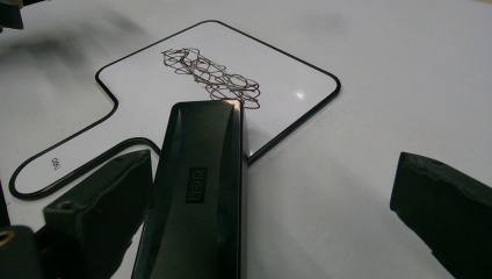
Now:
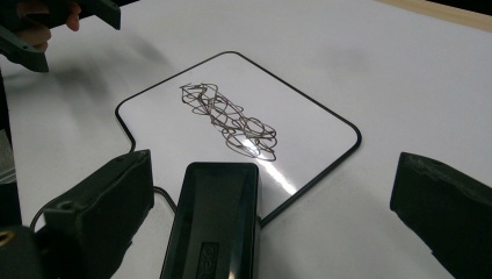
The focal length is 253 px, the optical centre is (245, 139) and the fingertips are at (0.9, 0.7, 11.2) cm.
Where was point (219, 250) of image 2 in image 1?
[207, 173]
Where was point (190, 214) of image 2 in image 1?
[177, 145]
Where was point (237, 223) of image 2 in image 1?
[224, 150]
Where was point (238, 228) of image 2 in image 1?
[225, 153]
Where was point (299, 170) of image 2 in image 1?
[283, 114]
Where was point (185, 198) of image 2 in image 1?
[171, 133]
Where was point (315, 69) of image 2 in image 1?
[295, 32]
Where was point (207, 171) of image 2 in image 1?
[192, 108]
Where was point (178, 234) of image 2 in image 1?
[165, 164]
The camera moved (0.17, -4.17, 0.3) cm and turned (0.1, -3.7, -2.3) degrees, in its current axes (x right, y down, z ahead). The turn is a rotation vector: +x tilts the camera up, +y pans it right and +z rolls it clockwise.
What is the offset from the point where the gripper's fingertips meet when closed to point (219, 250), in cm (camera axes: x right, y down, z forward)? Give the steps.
Match in image 1: (207, 173)
Lens distortion: small
Without the rotation = (207, 173) rotated by (-0.1, 3.7, 2.3) degrees = (222, 172)
Disparity in y = 172 − 250 = -78 px
Pixels from centre = 172 − 139 = 33 px
Depth = (focal length × move down − pixels from centre × move ahead) / disparity = (253 × (-4.17) − 33 × 0.3) / (-78) = (-1055.01 − 9.9) / (-78) = -1064.91 / (-78) = 13.7 cm
Right of the camera = (x − centre x) × depth / focal length = (219 − 245) × 13.7 / 253 = -1.4 cm
Down from the camera = (y − centre y) × depth / focal length = (250 − 139) × 13.7 / 253 = 6.0 cm
Offset = (right, down, depth) − fingertips = (-1.4, 6.0, 13.7) − (0.9, 0.7, 11.2) = (-2.3, 5.3, 2.5) cm
Between the fingers? no
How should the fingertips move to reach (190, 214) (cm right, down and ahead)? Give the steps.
Match in image 1: (177, 145)
Lens distortion: small
Without the rotation = (177, 145) rotated by (-0.1, 3.7, 2.3) degrees = (194, 143)
Disparity in y = 143 − 214 = -71 px
Pixels from centre = 143 − 139 = 4 px
Depth = (focal length × move down − pixels from centre × move ahead) / disparity = (253 × (-4.17) − 4 × 0.3) / (-71) = (-1055.01 − 1.2) / (-71) = -1056.21 / (-71) = 14.9 cm
Right of the camera = (x − centre x) × depth / focal length = (190 − 245) × 14.9 / 253 = -3.2 cm
Down from the camera = (y − centre y) × depth / focal length = (214 − 139) × 14.9 / 253 = 4.4 cm
Offset = (right, down, depth) − fingertips = (-3.2, 4.4, 14.9) − (0.9, 0.7, 11.2) = (-4.1, 3.7, 3.7) cm
Between the fingers? no
